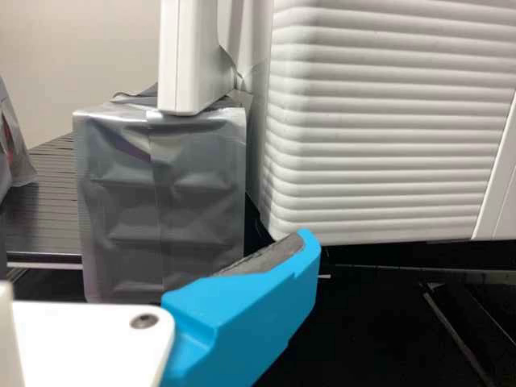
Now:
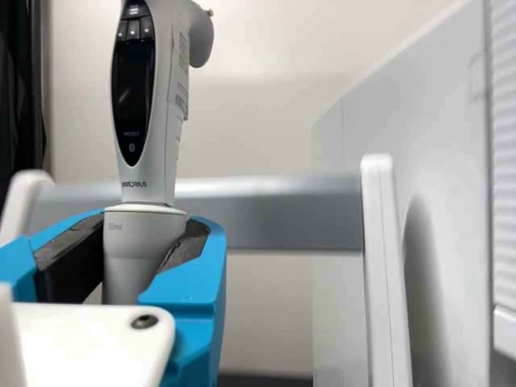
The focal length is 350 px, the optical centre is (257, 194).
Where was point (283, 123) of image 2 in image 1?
out of view
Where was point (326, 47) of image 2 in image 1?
out of view
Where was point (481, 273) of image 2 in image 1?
out of view
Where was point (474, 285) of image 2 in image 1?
out of view
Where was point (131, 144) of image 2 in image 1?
moved
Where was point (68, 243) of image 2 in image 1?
on the gripper
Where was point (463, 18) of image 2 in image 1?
out of view
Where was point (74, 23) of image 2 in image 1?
out of view
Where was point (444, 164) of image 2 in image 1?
out of view
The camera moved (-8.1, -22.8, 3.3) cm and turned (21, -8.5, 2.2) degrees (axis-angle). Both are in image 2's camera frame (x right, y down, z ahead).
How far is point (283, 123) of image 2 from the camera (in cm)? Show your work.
Match in image 1: out of view, so can't triangulate
Depth by eye ≈ 91.0 cm
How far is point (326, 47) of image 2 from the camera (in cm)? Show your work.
Match in image 1: out of view, so can't triangulate
Depth by eye ≈ 89.9 cm
